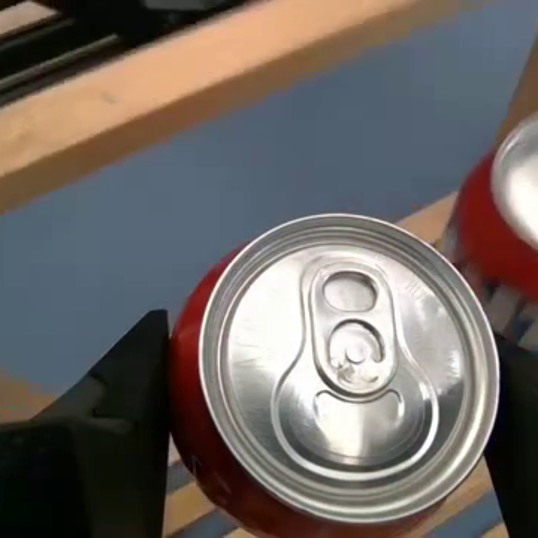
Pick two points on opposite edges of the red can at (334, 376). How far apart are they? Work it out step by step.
Physical size ≈ 5.8 cm
Opposite edges: (171, 376), (496, 376)
Size in the image = 496 − 171 = 325 px
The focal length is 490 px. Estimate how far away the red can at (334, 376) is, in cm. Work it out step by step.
Distance = focal length × physical size / size in the image = 490 × 5.8 / 325 = 8.7 cm
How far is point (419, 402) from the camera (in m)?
0.08
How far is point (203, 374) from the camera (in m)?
0.08
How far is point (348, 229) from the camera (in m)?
0.10
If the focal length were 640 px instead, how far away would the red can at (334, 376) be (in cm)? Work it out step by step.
Distance = focal length × physical size / size in the image = 640 × 5.8 / 325 = 11.4 cm
